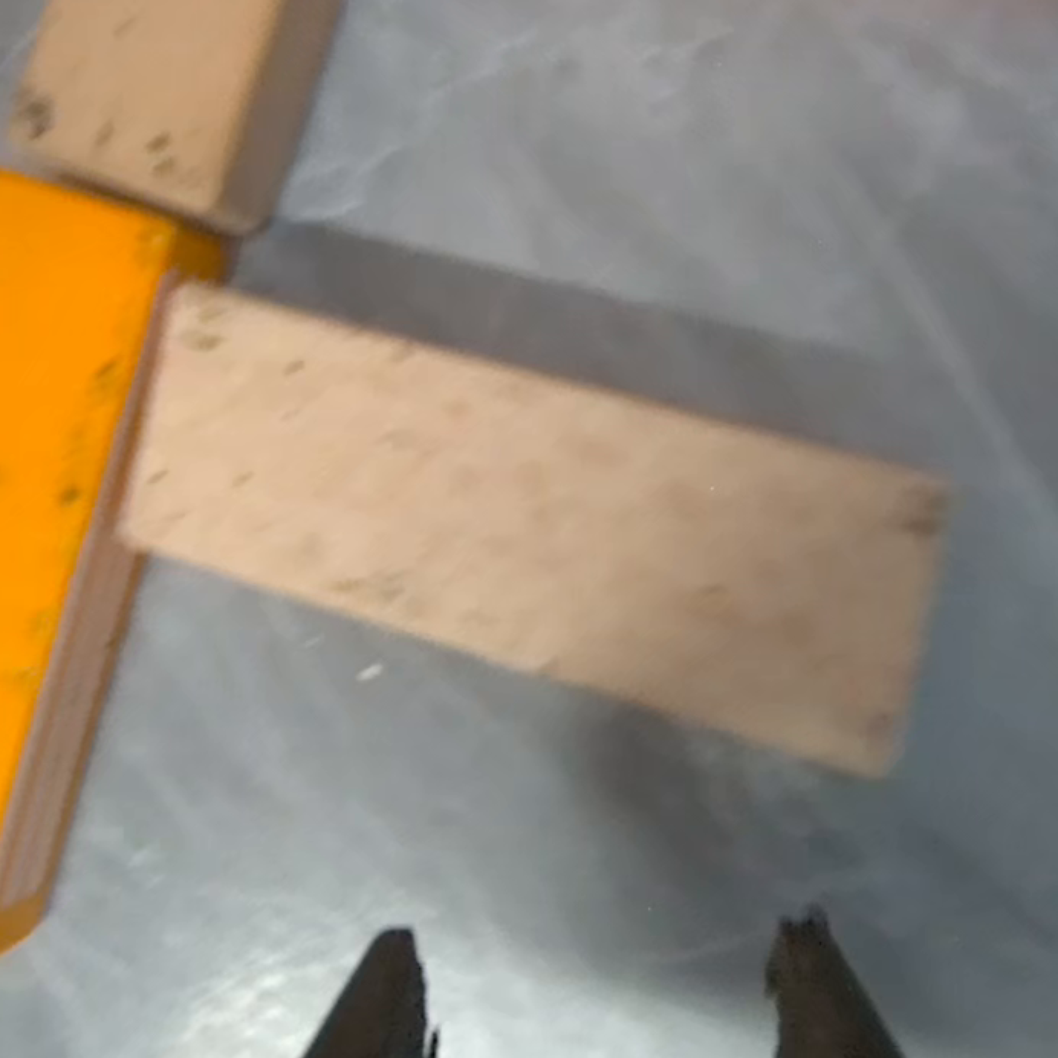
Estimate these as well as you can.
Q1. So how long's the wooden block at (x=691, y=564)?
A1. 8.8 centimeters

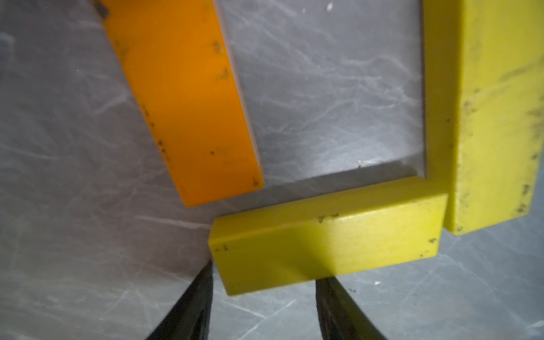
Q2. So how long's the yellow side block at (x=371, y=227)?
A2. 8.9 centimeters

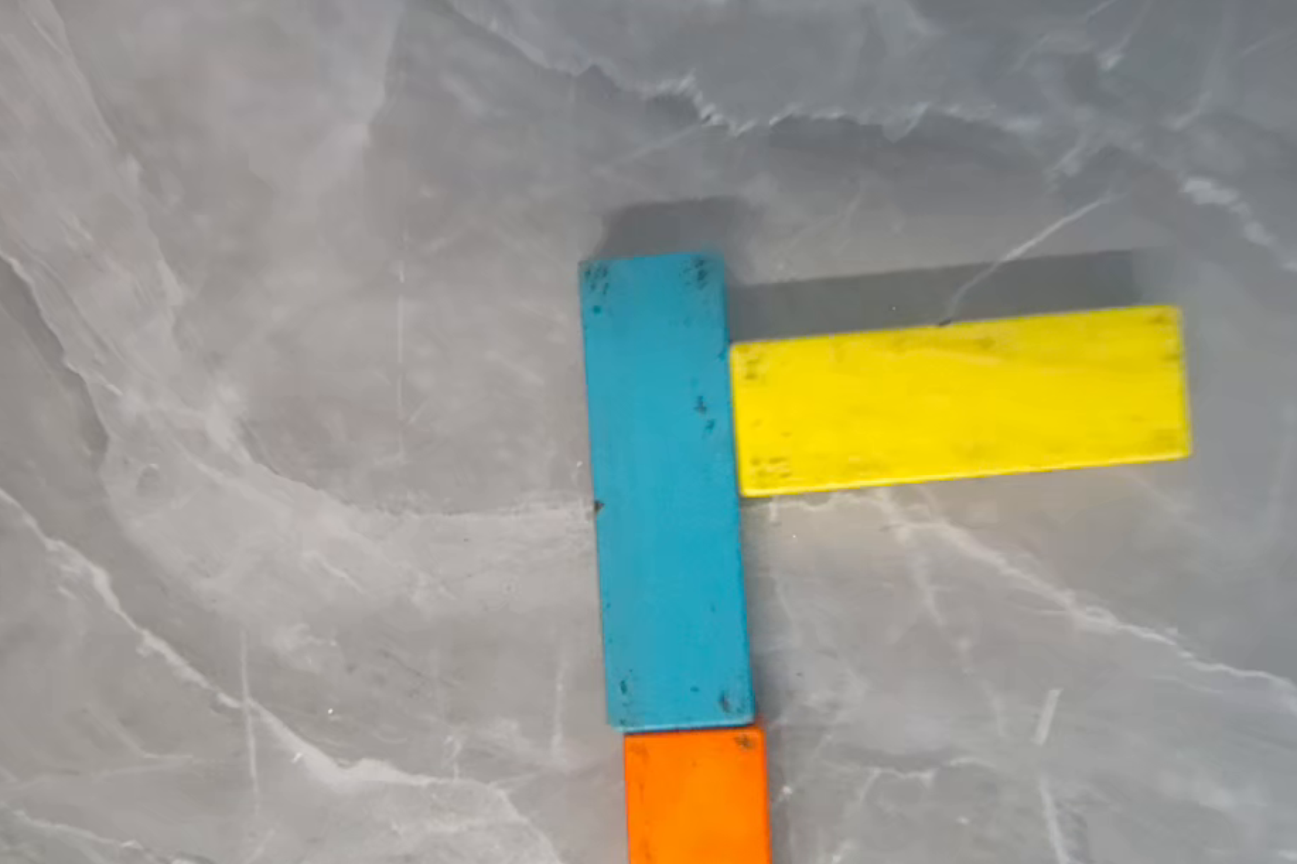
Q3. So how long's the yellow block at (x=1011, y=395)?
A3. 9.0 centimeters

